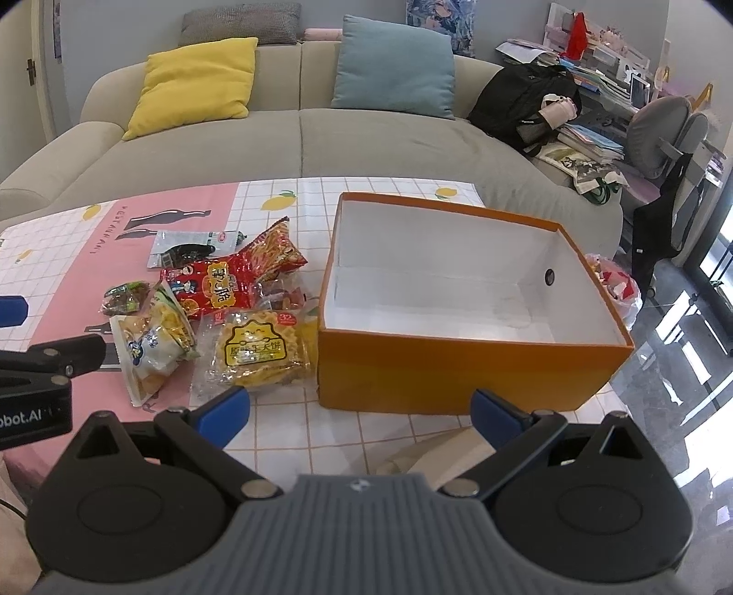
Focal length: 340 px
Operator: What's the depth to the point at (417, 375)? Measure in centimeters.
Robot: 26.9
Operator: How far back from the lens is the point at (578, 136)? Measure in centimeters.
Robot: 83.8
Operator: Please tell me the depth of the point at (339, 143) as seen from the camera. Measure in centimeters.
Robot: 80.7
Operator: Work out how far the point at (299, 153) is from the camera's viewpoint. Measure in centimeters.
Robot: 78.0
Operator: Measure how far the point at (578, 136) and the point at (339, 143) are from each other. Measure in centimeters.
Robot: 76.5
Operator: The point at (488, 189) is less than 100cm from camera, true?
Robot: Yes
